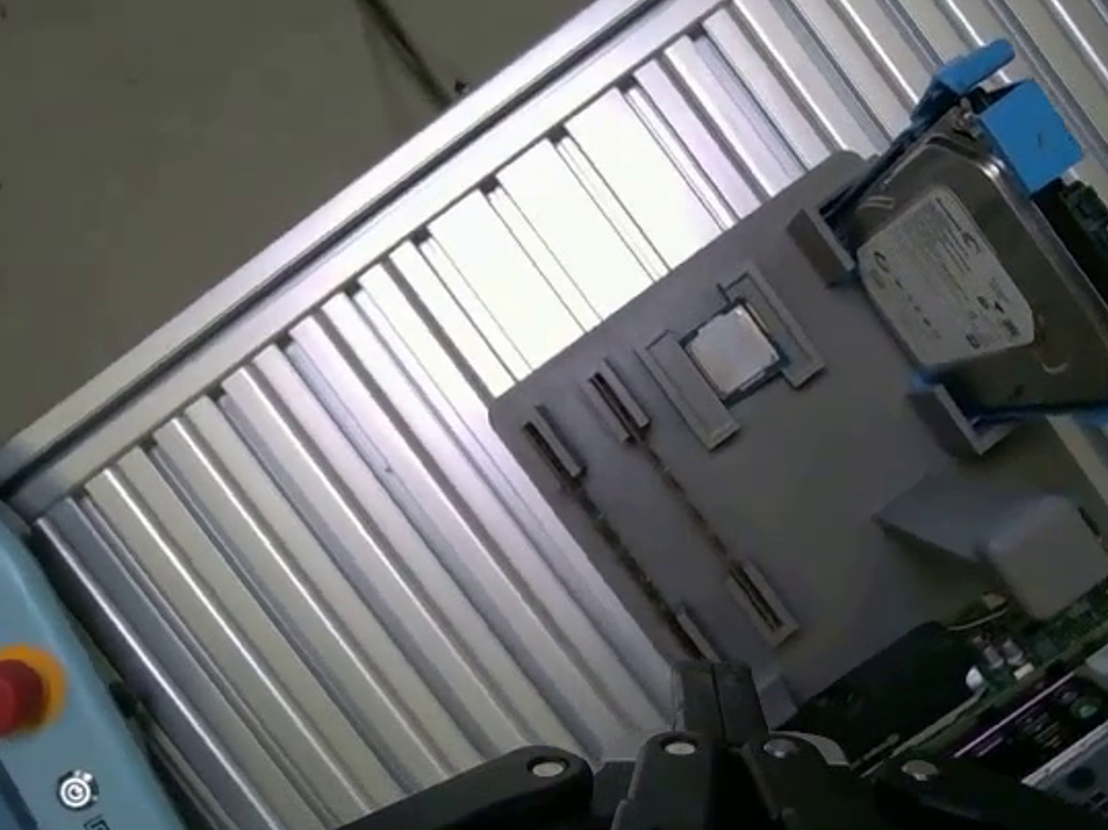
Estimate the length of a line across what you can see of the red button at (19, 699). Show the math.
Physical span ≈ 2.7 cm
Edge pixels: (19, 662), (19, 730)
Apparent span = 730 - 662 = 68 px
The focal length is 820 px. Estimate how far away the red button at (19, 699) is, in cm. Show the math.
Distance = focal length * physical span / apparent span = 820 * 2.7 / 68 = 32.6 cm
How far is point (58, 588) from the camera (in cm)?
37.5
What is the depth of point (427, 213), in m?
0.372
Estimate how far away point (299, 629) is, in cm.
37.6
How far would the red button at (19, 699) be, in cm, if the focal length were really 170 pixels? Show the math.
Distance = focal length * physical span / apparent span = 170 * 2.7 / 68 = 6.8 cm
